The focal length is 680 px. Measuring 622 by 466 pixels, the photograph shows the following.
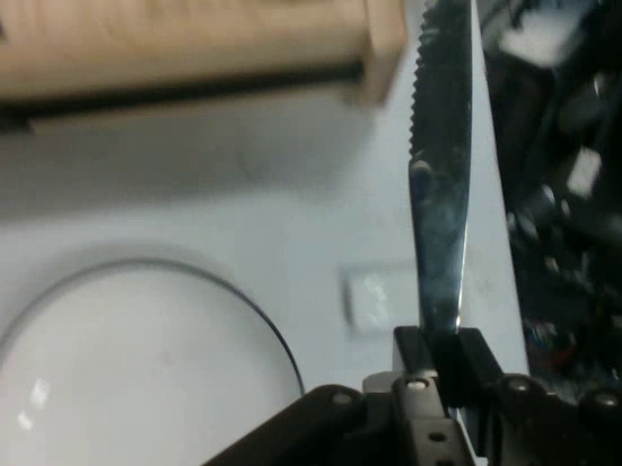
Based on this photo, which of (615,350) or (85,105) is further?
(615,350)

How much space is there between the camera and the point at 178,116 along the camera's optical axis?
16.00 inches

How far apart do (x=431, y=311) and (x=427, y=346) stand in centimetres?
1.1

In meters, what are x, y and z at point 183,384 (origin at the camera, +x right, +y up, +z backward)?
(-0.073, -0.087, -0.392)

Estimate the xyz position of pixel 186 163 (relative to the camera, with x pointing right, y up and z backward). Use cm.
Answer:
(-7.3, 4.1, -40.4)

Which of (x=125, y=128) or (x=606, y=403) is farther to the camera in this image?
(x=125, y=128)

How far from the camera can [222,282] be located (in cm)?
39.4

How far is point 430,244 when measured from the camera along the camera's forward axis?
178 millimetres

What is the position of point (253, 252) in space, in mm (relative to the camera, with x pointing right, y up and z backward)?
(-34, -11, -399)

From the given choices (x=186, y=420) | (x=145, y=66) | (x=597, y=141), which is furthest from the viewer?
(x=597, y=141)

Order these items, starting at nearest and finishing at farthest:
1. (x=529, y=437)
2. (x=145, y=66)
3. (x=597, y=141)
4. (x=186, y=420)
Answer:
(x=529, y=437) < (x=145, y=66) < (x=186, y=420) < (x=597, y=141)

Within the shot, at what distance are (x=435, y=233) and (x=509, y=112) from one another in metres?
0.660

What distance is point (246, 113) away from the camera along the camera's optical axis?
0.407m

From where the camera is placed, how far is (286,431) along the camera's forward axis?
121 mm

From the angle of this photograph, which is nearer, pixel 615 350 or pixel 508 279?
pixel 508 279

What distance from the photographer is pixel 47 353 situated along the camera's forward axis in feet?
1.288

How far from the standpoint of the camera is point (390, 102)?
40.6 centimetres

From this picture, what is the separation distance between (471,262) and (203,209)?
16.0 centimetres

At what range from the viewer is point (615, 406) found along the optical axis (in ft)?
0.414

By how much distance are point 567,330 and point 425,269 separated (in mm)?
626

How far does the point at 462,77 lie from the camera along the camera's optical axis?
179 mm

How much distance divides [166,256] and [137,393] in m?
0.079

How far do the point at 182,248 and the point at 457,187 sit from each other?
0.819ft
